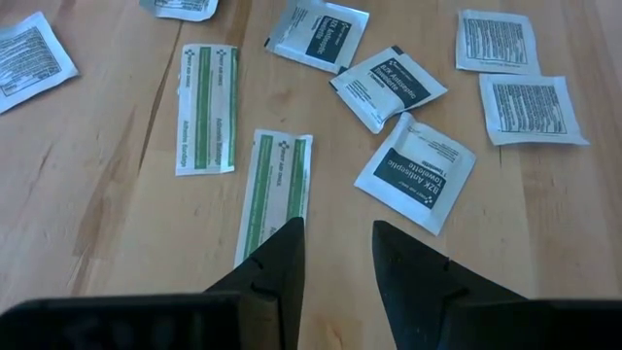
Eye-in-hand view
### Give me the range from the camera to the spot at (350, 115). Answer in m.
About 0.192 metres

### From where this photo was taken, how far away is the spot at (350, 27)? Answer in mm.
About 213 millimetres

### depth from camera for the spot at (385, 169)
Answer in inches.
About 7.1 inches

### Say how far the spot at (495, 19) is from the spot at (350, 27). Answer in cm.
About 10.3 centimetres

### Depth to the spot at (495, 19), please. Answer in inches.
About 8.6 inches

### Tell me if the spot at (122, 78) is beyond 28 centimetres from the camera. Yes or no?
No

